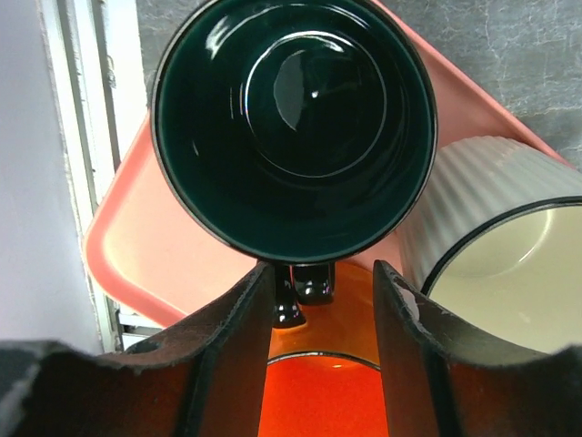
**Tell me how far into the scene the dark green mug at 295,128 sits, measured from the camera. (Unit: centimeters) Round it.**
17 centimeters.

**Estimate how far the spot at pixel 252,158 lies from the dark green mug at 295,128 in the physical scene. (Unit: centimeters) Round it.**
2 centimeters.

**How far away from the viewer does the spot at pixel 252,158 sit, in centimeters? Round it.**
16 centimeters.

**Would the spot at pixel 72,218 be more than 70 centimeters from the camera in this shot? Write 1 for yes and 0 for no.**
0

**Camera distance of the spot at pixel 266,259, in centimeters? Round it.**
13 centimeters.

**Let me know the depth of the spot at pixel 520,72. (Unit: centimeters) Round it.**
18 centimeters.

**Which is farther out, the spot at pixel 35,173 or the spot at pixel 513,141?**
The spot at pixel 35,173.

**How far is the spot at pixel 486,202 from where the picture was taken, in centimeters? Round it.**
12 centimeters.

